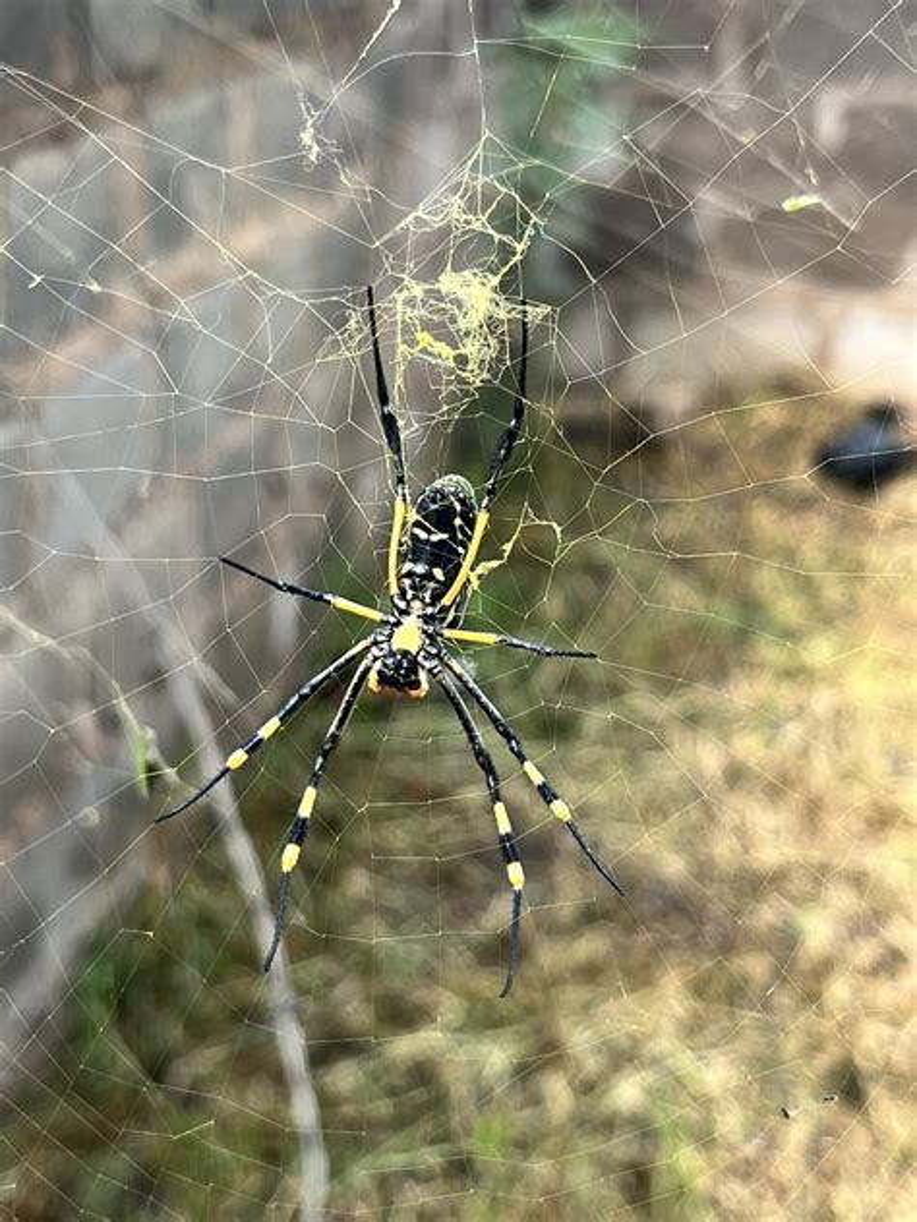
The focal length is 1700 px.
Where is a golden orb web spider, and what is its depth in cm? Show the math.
Position in the image: (416, 646)
Edge pixels: (370, 287), (503, 994)
Apparent size = √((503 - 370)² + (994 - 287)²) = 719 px
Physical size ≈ 11.5 cm
Depth = focal length × physical size / apparent size = 1700 × 11.5 / 719 = 27.2 cm
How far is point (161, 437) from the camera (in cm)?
30.6
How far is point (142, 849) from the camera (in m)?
0.341
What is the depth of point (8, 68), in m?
0.239
